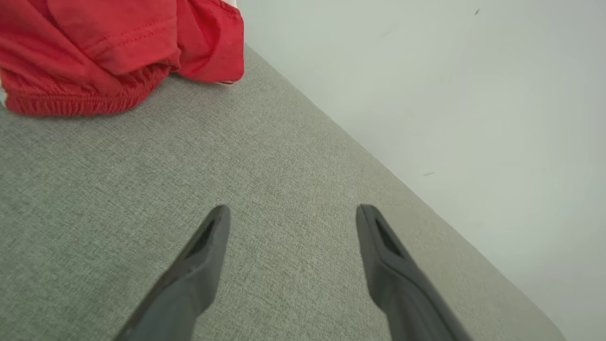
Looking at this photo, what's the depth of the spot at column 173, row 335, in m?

approx. 0.065 m

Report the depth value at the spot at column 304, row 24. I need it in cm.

approx. 54.2 cm

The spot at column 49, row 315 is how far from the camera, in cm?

approx. 11.8 cm

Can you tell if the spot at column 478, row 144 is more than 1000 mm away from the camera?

no

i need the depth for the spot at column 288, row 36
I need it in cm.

approx. 55.4 cm

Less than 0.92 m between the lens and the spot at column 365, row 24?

yes

